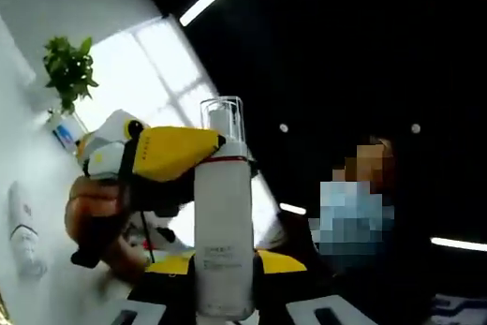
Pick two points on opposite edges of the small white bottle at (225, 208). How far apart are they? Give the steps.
Physical size ≈ 2.8 cm
Endpoints: (195, 209), (251, 208)
Size in the image = √((251 - 195)² + (209 - 208)²) = 56 px
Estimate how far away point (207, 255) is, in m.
0.089
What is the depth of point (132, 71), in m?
2.160
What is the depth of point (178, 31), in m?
2.437
